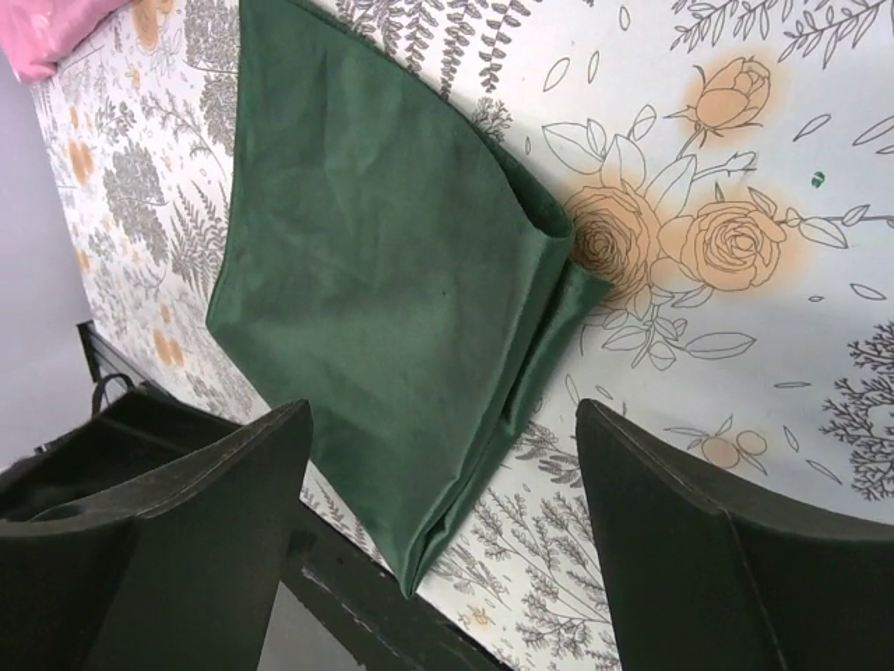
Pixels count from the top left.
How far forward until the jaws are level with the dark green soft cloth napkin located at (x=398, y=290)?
For the fingertips to be even with the dark green soft cloth napkin, the arm must advance 10.3 cm.
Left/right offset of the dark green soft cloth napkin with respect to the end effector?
The sideways correction needed to align the end effector with the dark green soft cloth napkin is 2.2 cm to the left.
